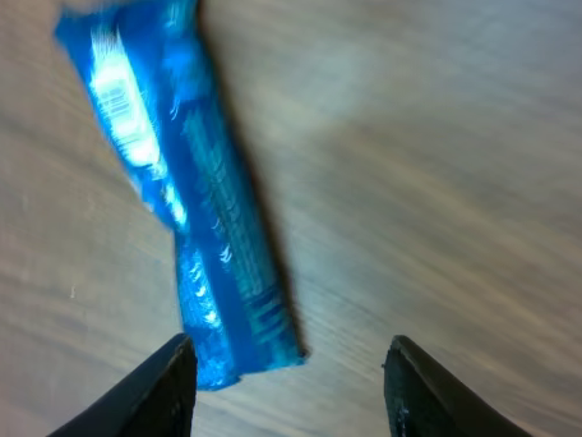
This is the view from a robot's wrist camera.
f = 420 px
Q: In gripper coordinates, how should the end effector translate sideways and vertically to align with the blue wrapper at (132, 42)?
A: 6.3 cm left; 6.2 cm up.
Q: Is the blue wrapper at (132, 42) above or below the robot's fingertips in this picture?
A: Above.
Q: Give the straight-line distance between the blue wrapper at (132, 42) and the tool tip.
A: 13.7 cm.
